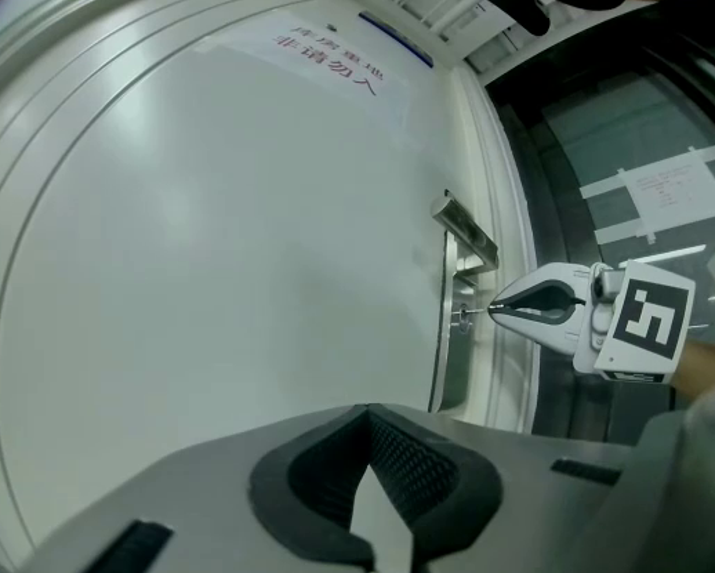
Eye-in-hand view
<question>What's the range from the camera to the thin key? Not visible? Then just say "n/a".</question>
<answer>27.8 centimeters</answer>
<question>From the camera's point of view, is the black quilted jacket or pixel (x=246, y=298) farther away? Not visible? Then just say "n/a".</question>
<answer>n/a</answer>
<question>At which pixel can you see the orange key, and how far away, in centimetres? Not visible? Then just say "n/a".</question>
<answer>n/a</answer>
